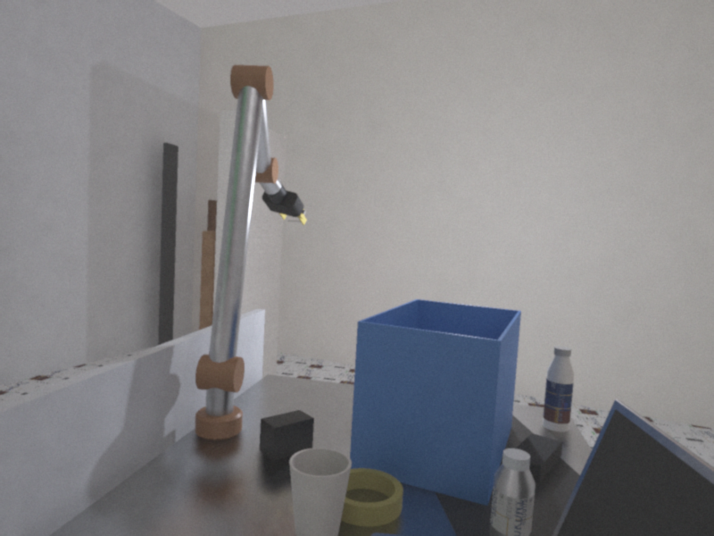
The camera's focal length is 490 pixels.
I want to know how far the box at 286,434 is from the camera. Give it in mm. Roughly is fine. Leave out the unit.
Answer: 745
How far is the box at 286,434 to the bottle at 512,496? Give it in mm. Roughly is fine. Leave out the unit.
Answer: 343
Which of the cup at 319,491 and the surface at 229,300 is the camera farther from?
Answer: surface at 229,300
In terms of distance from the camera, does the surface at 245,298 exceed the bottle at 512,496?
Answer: Yes.
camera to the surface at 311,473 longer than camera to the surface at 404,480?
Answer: No.
